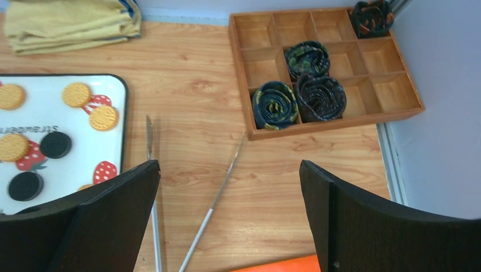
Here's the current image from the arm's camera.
Input: In this photo, which edge of the golden cookie seen at [104, 114] faces toward the black cookie seen at [25, 185]: right or left?
Output: left
Input: An instruction says 'move ___ from the black cookie seen at [25, 185] to reach the golden cookie seen at [104, 114]' in the camera's view. Which word would make it wrong, left or right?
Output: left
Input: In top-left-origin pixel coordinates, is the y of the golden cookie seen at [104, 114] minus the y of the black cookie seen at [25, 185] positive or negative?
Output: negative
Input: Suppose the image is mirrored so that its left and right trade places. Is the strawberry tray seen at [91, 164] then on the right or left side?
Output: right
Input: With y measured upward from the image's bottom edge, is the y of the golden cookie seen at [104, 114] less than the y of the black cookie seen at [25, 185]?
Output: no
